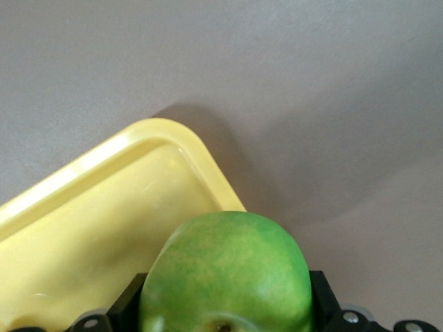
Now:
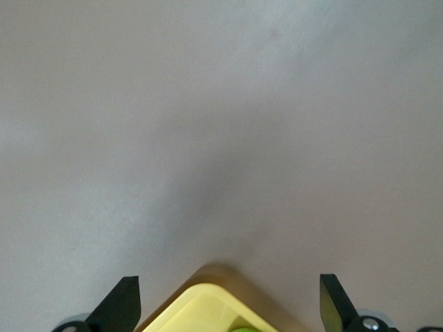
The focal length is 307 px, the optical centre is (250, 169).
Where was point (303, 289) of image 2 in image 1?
[324, 195]
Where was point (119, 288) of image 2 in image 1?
on the gripper
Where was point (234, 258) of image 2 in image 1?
[229, 105]
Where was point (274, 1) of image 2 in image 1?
out of view
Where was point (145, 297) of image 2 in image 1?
[57, 137]
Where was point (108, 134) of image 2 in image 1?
out of view
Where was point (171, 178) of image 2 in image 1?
out of view
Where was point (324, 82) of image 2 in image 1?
out of view
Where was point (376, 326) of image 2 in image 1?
on the gripper
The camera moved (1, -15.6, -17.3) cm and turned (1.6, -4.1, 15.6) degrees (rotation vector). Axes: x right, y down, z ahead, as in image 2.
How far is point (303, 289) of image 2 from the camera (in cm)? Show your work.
Same point in image 1: (324, 195)
Lens distortion: small
Without the rotation = (324, 195) rotated by (-1.6, 4.1, -15.6) degrees = (353, 180)
Parallax in y = 180 - 289 = -109 px
Pixels from centre = 180 - 169 = 11 px
Depth = (focal length × move down - pixels from centre × move ahead) / parallax = (307 × (-15.6) - 11 × (-17.3)) / (-109) = (-4789.2 - (-190.3)) / (-109) = -4598.9 / (-109) = 42.2 cm
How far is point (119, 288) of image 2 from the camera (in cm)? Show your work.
Same point in image 1: it moves with the camera, so can't triangulate
Depth by eye ≈ 13.4 cm
